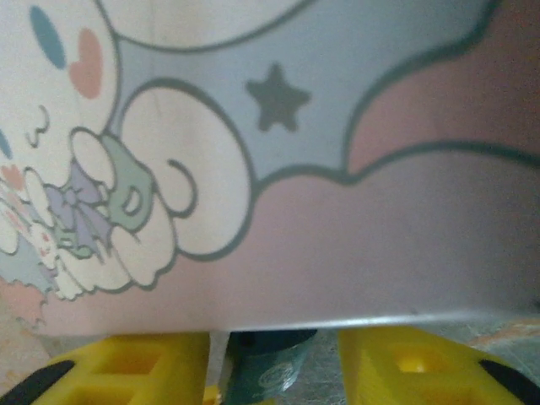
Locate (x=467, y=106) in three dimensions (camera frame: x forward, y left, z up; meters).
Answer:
(0.042, -0.025, 0.012)

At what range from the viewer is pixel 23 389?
0.06 m

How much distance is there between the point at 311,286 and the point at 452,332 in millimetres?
78

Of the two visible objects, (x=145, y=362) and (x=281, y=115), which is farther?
(x=145, y=362)

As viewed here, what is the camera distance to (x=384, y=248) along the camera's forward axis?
0.05m

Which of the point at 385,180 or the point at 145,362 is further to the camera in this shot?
the point at 145,362

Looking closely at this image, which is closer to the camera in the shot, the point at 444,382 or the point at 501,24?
the point at 501,24

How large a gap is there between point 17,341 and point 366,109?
67.5cm

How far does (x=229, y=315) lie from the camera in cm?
6.3

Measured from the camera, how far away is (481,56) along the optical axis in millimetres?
41

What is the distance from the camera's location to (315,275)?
5.5 cm

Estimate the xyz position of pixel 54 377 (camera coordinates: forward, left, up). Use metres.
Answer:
(0.061, 0.041, -0.033)

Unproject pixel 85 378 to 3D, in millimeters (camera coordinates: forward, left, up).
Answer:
(61, 35, -33)

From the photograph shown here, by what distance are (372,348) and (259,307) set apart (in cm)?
2.8

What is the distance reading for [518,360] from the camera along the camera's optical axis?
0.10 metres

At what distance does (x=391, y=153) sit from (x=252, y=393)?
3.40 inches

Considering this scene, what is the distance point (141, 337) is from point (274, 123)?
2.23 inches

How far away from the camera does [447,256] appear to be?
49 mm

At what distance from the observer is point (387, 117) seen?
45 millimetres

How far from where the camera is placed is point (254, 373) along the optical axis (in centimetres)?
9.3

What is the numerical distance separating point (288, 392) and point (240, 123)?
163mm
